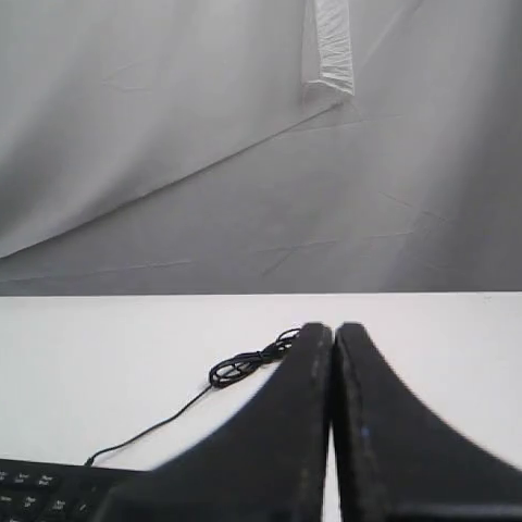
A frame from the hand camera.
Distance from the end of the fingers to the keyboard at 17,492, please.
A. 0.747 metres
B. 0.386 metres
B
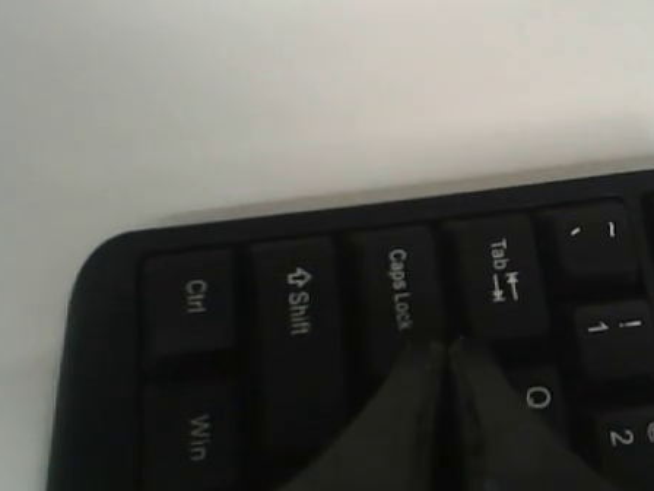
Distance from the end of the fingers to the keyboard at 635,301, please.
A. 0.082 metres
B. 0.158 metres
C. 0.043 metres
C
